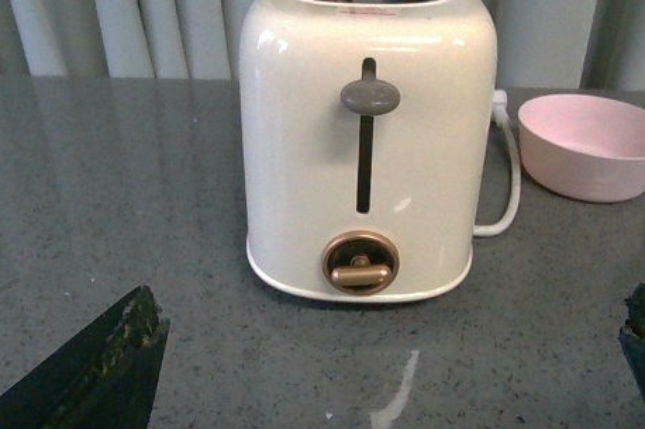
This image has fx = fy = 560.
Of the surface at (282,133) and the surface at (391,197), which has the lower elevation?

The surface at (391,197)

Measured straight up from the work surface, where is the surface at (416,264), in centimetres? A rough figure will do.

4 centimetres

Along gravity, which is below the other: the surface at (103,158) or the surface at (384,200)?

The surface at (103,158)

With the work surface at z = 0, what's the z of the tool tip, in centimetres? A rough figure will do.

15 centimetres

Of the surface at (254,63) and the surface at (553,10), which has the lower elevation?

The surface at (553,10)

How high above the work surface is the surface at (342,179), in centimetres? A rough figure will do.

9 centimetres

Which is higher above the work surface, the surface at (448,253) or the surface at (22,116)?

The surface at (448,253)

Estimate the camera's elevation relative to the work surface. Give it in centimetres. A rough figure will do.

22 centimetres

